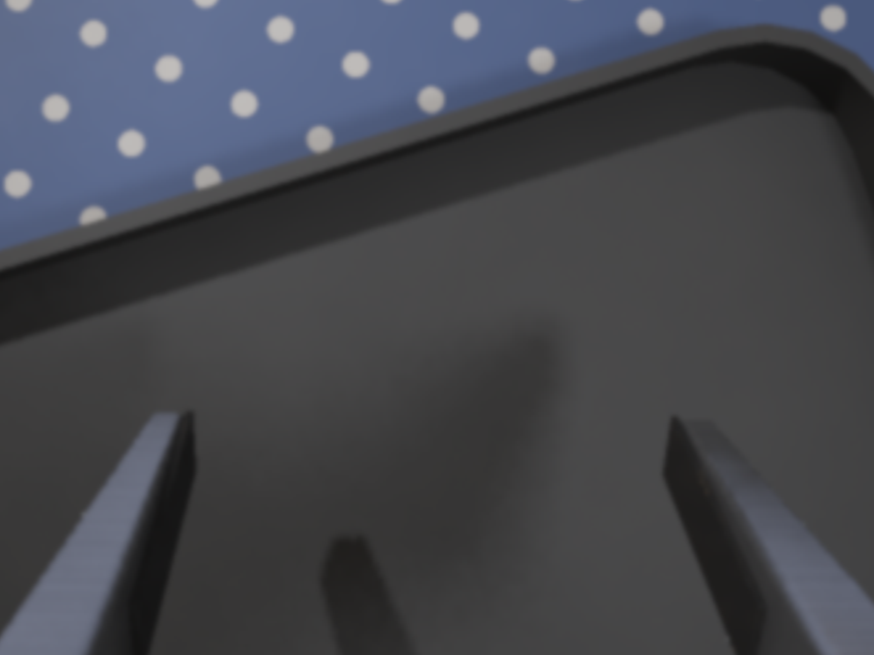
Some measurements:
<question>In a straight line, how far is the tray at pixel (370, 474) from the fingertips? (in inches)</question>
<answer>1.9 inches.</answer>
